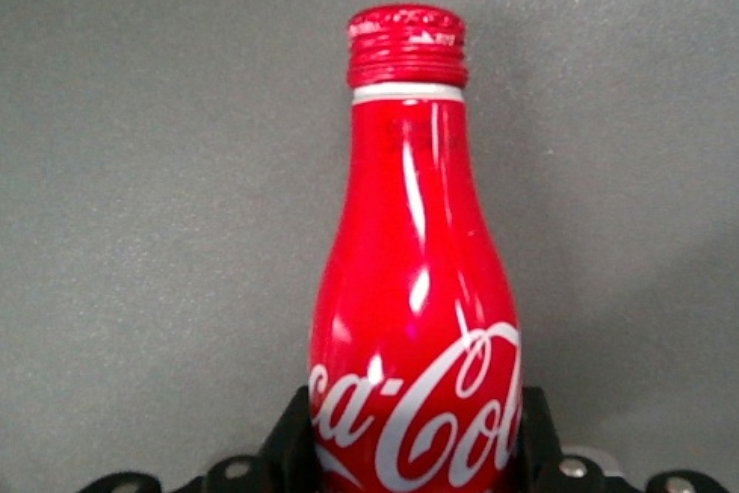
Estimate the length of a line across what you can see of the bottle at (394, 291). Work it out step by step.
True size ≈ 4.1 cm
Edge pixels: (319, 291), (510, 291)
Apparent size = 510 - 319 = 191 px
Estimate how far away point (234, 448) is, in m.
0.175
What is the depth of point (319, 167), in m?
0.169
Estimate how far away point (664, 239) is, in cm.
16.5
